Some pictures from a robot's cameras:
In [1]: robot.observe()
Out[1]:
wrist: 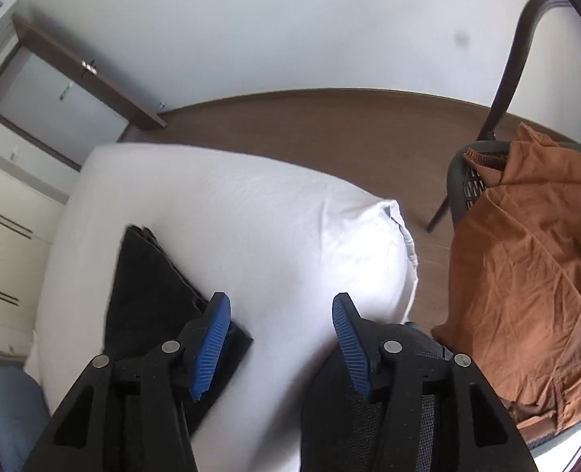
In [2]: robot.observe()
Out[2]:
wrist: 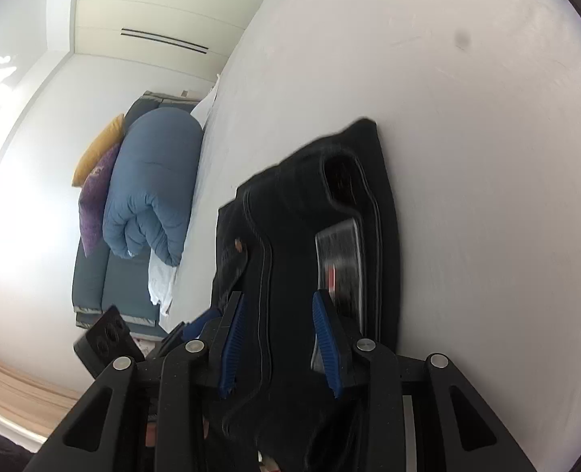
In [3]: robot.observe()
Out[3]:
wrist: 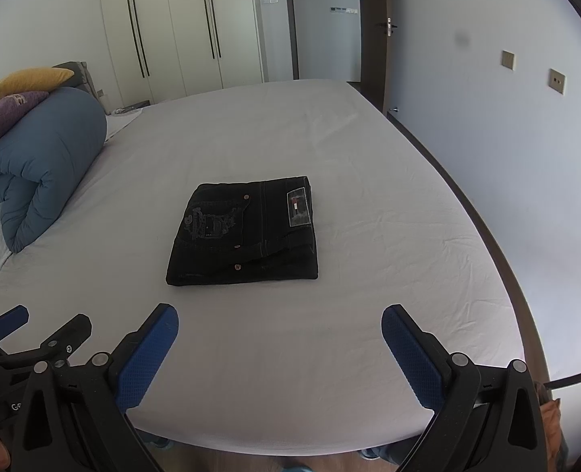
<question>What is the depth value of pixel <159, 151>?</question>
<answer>79 cm</answer>
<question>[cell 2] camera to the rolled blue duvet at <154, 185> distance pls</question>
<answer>81 cm</answer>
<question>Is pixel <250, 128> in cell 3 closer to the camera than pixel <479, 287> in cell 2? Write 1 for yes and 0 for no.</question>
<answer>0</answer>
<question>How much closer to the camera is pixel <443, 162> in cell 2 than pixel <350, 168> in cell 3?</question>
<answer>50 cm</answer>
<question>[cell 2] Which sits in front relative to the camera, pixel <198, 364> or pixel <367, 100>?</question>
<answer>Pixel <198, 364></answer>
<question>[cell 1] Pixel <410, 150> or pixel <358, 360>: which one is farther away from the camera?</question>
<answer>Pixel <410, 150></answer>
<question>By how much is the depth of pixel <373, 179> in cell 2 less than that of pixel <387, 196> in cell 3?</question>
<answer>40 cm</answer>
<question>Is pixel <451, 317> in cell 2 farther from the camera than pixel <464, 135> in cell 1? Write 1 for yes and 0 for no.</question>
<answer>0</answer>
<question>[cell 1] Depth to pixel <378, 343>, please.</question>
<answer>7 cm</answer>
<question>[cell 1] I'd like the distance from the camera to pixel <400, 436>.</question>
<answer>4 cm</answer>
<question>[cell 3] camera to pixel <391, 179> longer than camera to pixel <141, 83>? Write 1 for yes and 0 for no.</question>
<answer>0</answer>
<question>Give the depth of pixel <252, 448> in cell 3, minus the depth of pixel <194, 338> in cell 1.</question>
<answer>15 cm</answer>
